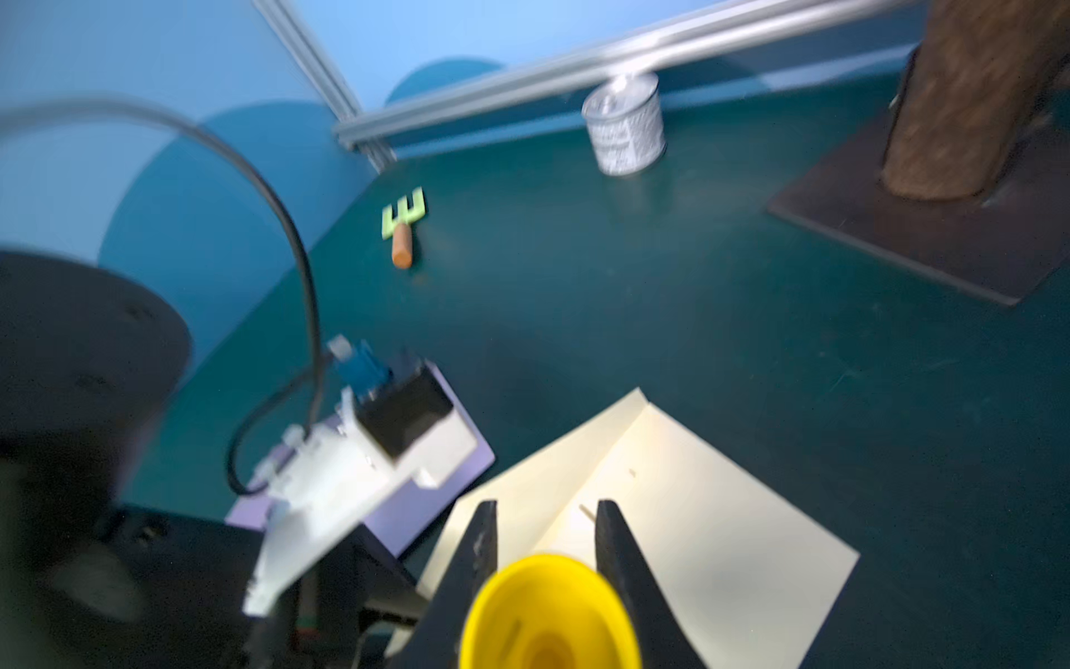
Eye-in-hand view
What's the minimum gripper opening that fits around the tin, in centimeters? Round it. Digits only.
8
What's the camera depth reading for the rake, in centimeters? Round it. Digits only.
56
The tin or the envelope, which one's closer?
envelope
